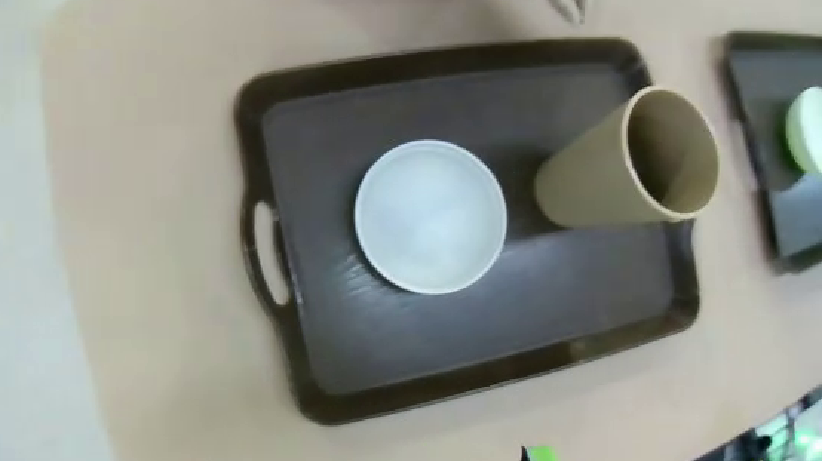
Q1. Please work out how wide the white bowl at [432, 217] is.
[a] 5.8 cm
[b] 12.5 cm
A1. [b]

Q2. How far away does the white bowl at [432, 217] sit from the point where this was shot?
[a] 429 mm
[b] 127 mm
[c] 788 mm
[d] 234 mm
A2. [a]

